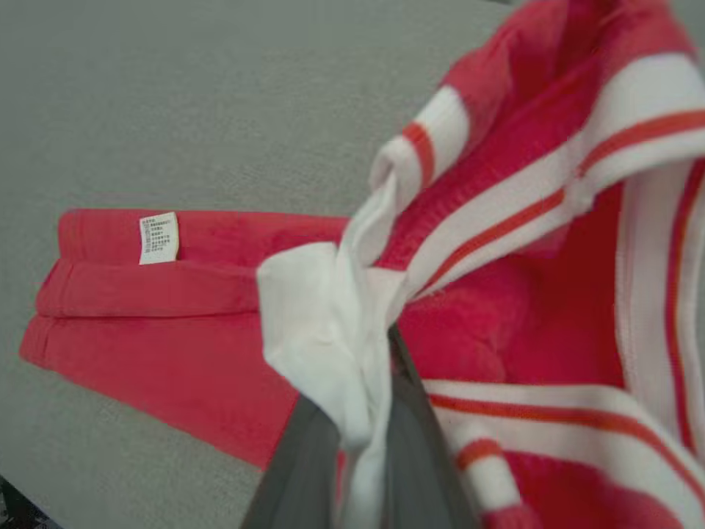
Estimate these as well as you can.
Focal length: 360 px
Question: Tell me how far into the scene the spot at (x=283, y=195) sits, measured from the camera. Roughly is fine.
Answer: 28 cm

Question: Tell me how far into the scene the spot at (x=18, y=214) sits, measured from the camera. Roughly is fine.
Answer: 34 cm

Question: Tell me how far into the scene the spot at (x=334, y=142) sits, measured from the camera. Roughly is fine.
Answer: 30 cm

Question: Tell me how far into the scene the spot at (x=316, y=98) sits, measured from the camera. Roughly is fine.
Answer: 33 cm

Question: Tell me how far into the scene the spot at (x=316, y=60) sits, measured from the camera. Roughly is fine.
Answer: 36 cm

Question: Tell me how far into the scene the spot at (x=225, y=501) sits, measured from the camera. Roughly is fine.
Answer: 19 cm

